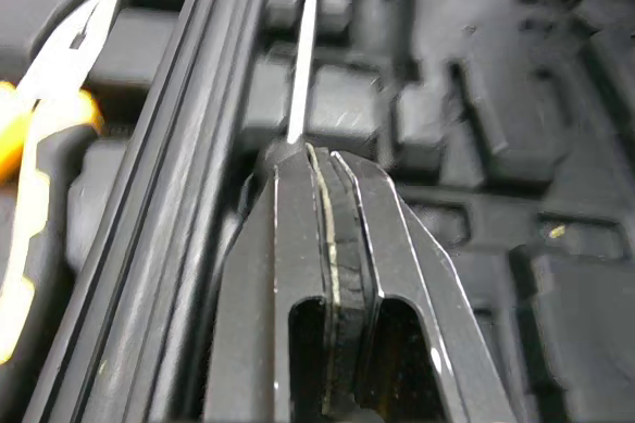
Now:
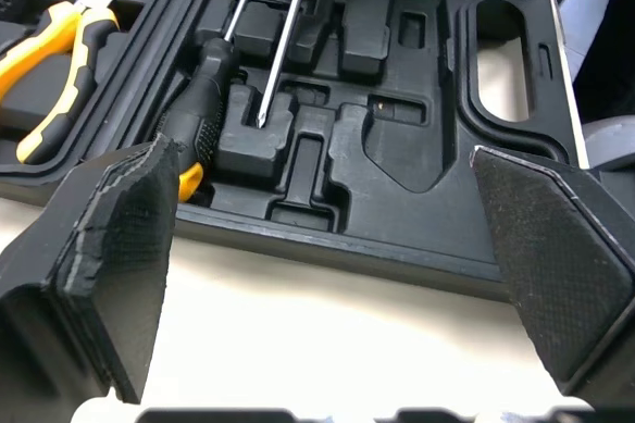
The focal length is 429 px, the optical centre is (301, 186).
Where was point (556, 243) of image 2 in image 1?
on the gripper
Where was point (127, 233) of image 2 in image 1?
on the gripper
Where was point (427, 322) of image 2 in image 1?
out of view
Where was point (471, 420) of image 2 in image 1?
on the gripper
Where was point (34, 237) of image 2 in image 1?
on the gripper
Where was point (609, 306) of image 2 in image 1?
on the gripper
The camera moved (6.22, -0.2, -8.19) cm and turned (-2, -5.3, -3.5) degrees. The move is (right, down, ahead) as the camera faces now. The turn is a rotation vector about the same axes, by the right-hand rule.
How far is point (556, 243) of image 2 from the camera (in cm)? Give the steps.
Match in image 1: it moves with the camera, so can't triangulate
Depth by eye ~ 6.9 cm
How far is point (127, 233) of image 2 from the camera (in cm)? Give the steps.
Match in image 1: it moves with the camera, so can't triangulate
Depth by eye ~ 6.5 cm
